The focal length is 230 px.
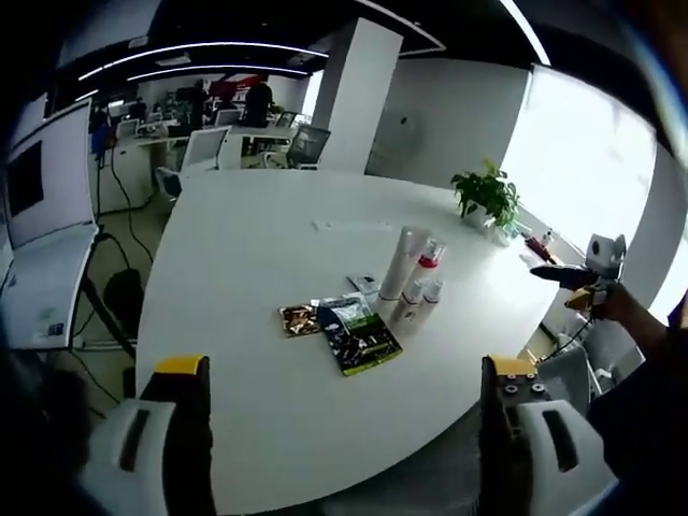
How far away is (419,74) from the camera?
8.448 ft

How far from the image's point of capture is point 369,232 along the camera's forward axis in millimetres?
697

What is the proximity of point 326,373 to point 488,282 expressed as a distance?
0.60 metres

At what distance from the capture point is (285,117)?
3.35 metres

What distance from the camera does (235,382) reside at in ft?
0.84

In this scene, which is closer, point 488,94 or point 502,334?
point 502,334

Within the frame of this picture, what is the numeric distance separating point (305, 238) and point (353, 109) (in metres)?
2.67

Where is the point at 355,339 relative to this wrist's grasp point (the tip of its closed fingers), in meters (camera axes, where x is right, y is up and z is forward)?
(0.015, -0.087, 0.244)

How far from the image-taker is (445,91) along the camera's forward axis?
2320 millimetres

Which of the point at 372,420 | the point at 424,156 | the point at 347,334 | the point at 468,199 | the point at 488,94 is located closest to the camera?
the point at 372,420

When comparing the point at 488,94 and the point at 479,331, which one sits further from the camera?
the point at 488,94

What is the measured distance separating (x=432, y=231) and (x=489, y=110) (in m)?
2.42

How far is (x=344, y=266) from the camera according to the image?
0.53m

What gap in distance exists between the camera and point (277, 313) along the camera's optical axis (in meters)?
0.38

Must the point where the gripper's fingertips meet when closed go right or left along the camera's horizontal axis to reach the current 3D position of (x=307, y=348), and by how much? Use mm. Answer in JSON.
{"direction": "left", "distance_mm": 61}

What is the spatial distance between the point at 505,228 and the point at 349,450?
136.3 centimetres

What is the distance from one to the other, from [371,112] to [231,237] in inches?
113.85

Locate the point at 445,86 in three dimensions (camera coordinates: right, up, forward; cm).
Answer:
(137.5, 241.4, 229.4)

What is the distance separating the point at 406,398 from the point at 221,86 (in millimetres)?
5173

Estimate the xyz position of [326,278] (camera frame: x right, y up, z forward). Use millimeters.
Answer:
(-47, -45, 482)

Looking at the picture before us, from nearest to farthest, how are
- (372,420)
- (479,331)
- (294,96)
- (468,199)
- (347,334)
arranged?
(372,420)
(347,334)
(479,331)
(468,199)
(294,96)

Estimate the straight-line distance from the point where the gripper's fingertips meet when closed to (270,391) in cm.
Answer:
22.0

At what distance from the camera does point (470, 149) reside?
2.29 metres

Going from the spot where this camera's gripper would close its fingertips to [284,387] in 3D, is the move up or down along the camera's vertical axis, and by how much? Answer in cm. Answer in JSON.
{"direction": "down", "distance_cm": 13.3}

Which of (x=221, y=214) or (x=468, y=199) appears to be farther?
(x=468, y=199)

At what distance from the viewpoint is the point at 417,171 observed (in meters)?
3.06

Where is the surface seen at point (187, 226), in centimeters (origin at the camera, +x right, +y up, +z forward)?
(-44.2, 8.7, 50.8)
